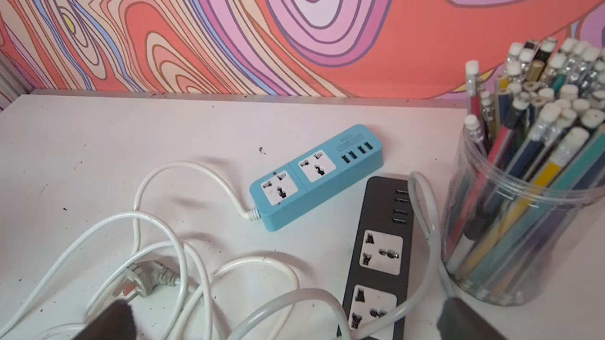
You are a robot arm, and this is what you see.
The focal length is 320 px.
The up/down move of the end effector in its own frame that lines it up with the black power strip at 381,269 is 13.6 cm down.
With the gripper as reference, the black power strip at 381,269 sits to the right.
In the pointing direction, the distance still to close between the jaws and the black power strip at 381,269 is 14.0 cm.
